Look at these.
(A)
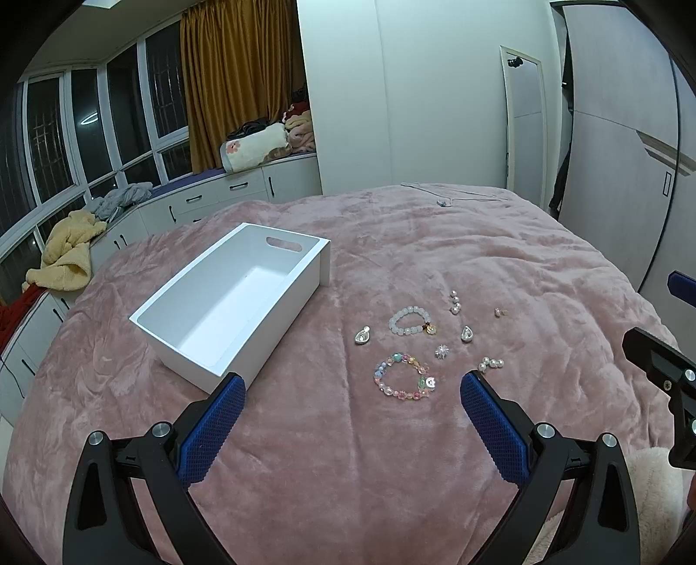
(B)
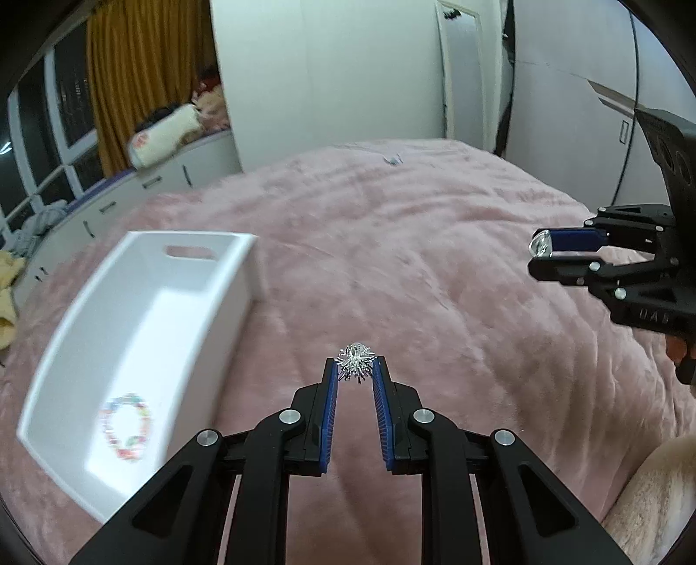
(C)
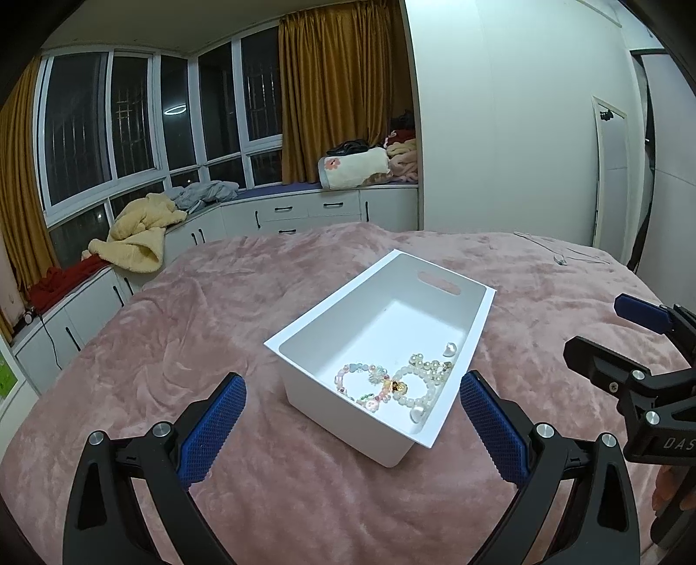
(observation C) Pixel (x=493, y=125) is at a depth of 39.0 inches.
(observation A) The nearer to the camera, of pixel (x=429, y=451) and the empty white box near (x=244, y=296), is pixel (x=429, y=451).
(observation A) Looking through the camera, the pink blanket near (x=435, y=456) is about 10.1 inches away.
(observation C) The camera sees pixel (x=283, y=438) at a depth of 10.4 inches.
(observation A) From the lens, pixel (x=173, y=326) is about 13.7 inches away.
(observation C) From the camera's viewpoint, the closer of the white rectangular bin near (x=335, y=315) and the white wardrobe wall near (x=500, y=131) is the white rectangular bin.
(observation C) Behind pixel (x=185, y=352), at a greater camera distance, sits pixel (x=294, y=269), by 6.7 inches.
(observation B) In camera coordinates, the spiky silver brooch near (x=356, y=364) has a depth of 5.1 inches.
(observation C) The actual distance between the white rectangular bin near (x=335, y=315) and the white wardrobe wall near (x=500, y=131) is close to 53.6 inches.
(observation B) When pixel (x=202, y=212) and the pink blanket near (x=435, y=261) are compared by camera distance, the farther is pixel (x=202, y=212).
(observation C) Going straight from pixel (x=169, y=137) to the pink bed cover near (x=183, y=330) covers 92.3 inches.
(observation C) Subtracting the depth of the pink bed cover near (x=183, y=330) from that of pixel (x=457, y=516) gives -12.5 inches.
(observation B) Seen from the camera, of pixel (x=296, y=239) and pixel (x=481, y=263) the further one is pixel (x=296, y=239).
